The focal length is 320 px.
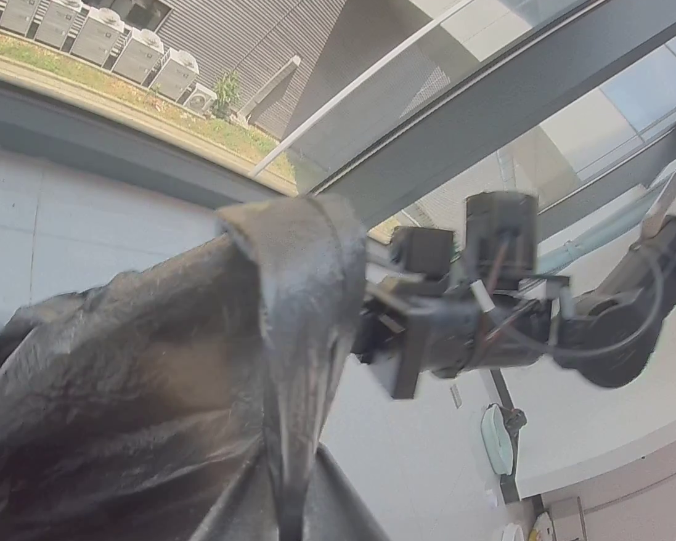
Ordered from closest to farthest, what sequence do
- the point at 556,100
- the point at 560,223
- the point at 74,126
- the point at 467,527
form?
1. the point at 74,126
2. the point at 556,100
3. the point at 467,527
4. the point at 560,223

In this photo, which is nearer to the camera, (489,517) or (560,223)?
(489,517)

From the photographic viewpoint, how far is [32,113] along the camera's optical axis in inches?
12.43

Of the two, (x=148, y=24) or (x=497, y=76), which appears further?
(x=497, y=76)

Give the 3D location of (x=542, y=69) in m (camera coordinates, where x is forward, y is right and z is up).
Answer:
(0.601, 0.476, 0.444)

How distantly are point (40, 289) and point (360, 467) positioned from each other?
27.74 inches

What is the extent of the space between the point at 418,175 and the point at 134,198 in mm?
609

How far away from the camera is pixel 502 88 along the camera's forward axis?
648 millimetres

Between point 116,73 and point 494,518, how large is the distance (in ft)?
7.067

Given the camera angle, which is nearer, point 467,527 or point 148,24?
point 148,24

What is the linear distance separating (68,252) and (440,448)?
1.261 metres

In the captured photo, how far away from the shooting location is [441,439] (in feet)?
3.702

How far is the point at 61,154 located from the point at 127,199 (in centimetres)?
13.5

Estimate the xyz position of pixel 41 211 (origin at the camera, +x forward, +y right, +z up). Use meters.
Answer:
(0.326, -0.410, 0.088)

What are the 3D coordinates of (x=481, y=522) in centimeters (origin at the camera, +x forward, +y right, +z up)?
(113.3, 67.0, -107.4)

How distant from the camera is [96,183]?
426 millimetres

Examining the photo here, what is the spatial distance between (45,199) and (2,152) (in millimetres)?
108

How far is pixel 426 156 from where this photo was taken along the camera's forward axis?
733 mm

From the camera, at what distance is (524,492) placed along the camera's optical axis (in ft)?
5.055

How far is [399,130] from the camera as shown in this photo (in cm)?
76.6

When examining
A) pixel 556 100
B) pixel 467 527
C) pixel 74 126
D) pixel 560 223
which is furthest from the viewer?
pixel 560 223

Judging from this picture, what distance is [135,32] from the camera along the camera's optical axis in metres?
0.380

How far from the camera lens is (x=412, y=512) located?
29.28 inches
